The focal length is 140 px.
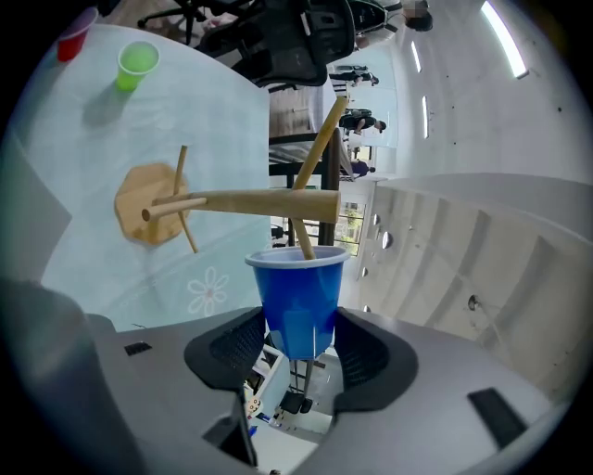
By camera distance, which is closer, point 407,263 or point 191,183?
point 191,183

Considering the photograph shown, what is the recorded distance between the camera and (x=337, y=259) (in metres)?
0.09

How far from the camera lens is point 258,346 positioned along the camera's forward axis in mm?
91

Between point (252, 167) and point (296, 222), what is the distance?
464 mm

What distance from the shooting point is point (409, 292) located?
12.004ft

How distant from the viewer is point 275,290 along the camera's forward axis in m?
0.09

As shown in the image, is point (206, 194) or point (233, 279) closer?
point (206, 194)

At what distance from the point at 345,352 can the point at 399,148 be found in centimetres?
519.6

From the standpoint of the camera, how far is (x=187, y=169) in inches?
9.90

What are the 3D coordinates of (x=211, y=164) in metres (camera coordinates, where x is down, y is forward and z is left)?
(-0.198, 0.308, 0.237)

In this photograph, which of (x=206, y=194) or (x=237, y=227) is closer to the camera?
(x=206, y=194)

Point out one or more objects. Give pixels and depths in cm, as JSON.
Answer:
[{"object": "blue cup", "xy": [298, 299], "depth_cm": 8.8}]

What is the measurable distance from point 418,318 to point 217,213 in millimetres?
5060

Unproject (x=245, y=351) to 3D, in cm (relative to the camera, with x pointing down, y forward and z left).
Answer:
(7.6, 7.6, 3.8)

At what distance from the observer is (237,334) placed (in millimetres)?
71

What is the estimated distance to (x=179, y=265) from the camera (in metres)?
0.27

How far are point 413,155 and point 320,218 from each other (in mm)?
5057

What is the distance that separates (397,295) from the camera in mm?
4237
